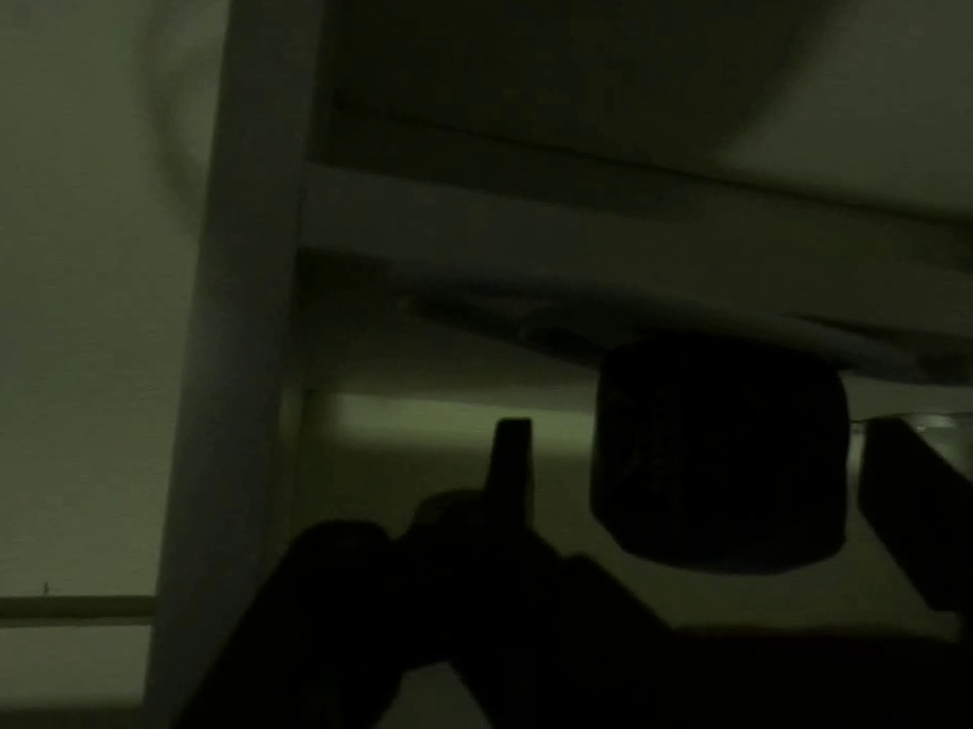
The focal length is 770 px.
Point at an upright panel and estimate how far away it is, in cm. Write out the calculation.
Position in the image: (238, 338)
Edge pixels: (187, 339), (285, 351)
Size in the image = √((285 - 187)² + (351 - 339)²) = 99 px
Actual size ≈ 1.2 cm
Depth = focal length × actual size / size in the image = 770 × 1.2 / 99 = 9.3 cm
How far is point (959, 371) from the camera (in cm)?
17.3
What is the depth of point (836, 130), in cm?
46.2
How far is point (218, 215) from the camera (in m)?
0.103
